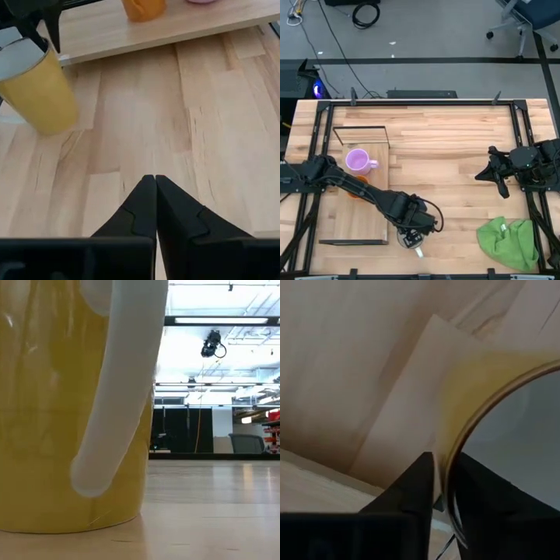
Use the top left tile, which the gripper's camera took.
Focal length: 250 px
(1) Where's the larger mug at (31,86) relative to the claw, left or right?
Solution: left
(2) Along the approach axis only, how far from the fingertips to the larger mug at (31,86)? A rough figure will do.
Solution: 22 cm
